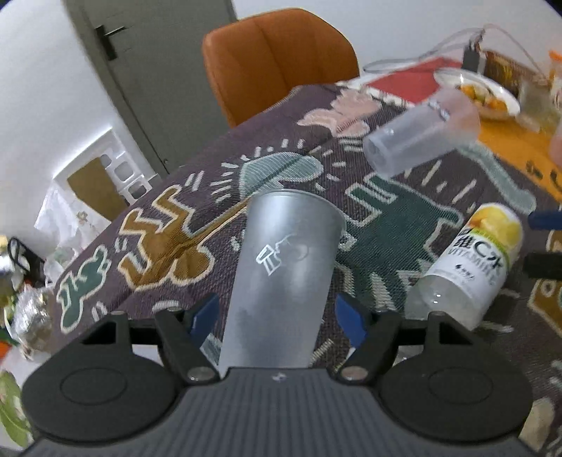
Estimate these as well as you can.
Camera-to-orange chair located at [281, 60] range?
1. 51.5 inches
2. 24.5 inches
2
The spot at pixel [269, 59] or the tall frosted cup located at [281, 278], which one's closer?
1. the tall frosted cup located at [281, 278]
2. the spot at pixel [269, 59]
1
i need the depth for the spot at pixel [150, 91]
1. 97.6 inches
2. 47.0 inches
3. 202.9 inches
2
Where along the depth axis is the spot at pixel [263, 24], counting from the camera?
1. 21.8 inches
2. 32.8 inches
3. 49.2 inches
1
Depth reading at the spot at pixel [275, 207]?
1. 2.6 inches
2. 7.4 inches
3. 5.2 inches
4. 3.7 inches
2
Give me the range from the camera to the spot at pixel [487, 340].
1. 6.5 inches
2. 3.7 inches
3. 2.1 inches
1
